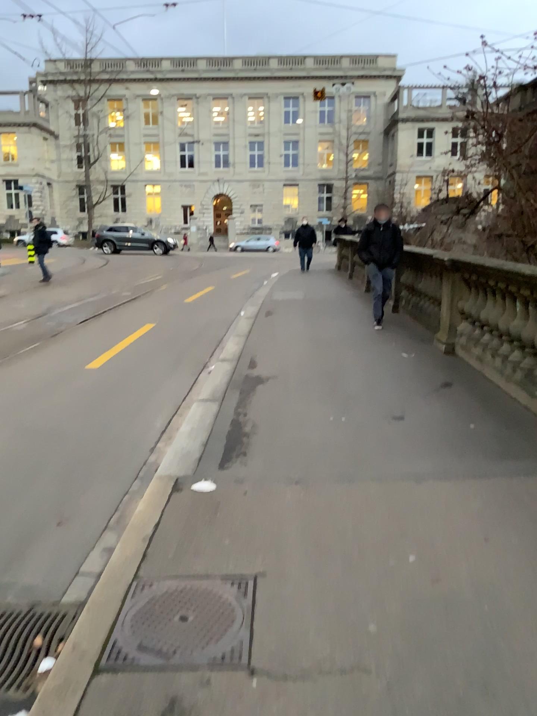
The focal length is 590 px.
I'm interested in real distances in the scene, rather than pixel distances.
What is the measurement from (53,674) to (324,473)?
1926 mm

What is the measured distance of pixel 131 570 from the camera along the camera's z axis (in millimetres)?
2580

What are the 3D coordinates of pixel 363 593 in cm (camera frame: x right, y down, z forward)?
(39, 99, 240)

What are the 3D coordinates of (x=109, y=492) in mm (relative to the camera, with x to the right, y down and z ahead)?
(-960, 862, 3590)

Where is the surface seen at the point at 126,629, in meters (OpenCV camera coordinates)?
(-0.53, 1.05, 2.22)

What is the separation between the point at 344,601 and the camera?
235cm

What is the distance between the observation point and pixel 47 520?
129 inches

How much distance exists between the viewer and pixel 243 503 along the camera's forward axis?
322 cm

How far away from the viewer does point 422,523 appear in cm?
296

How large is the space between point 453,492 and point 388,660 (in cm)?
143

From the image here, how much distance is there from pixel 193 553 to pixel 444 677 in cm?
121

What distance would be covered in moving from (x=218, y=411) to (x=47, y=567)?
2.13 meters

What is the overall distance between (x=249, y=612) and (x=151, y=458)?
1963mm

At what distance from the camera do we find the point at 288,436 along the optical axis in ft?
13.8

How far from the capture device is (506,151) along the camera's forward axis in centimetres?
433

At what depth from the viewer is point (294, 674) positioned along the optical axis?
1975 millimetres

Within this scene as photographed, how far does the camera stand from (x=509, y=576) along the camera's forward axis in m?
2.50
